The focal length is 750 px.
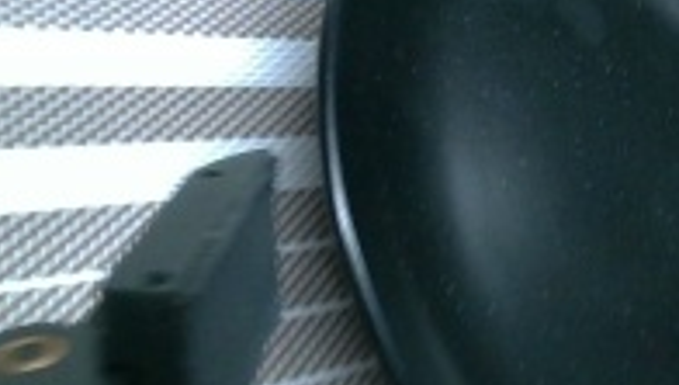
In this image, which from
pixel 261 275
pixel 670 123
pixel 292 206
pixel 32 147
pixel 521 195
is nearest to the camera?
pixel 261 275

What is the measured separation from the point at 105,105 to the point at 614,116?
0.444ft

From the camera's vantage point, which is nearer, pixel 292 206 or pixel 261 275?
pixel 261 275

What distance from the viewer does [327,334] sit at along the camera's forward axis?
152 mm

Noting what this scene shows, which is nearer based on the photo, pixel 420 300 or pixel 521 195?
pixel 420 300

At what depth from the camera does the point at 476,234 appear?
16.8 centimetres

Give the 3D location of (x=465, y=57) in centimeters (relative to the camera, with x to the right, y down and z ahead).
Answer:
(3.1, -3.3, 18.2)

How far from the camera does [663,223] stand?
0.660 ft

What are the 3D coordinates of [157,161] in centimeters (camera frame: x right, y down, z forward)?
(-3.4, -0.6, 14.6)

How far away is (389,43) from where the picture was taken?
164mm

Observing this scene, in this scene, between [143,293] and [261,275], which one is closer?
[143,293]

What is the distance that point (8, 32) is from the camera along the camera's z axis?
0.458 ft

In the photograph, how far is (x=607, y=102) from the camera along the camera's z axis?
0.20 meters

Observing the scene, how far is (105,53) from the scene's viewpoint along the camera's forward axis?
0.15m

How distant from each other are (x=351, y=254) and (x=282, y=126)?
4.2 cm

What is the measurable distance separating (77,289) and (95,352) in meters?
0.07

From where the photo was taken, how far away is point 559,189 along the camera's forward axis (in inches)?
7.33

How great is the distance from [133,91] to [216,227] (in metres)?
0.07

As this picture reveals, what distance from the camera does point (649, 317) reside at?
188 mm

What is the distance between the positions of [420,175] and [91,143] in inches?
2.61

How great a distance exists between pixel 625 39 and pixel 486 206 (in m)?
0.08

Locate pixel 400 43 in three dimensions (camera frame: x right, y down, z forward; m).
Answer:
(0.014, -0.034, 0.167)

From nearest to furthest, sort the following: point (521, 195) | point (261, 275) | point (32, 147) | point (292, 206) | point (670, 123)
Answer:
1. point (261, 275)
2. point (32, 147)
3. point (292, 206)
4. point (521, 195)
5. point (670, 123)
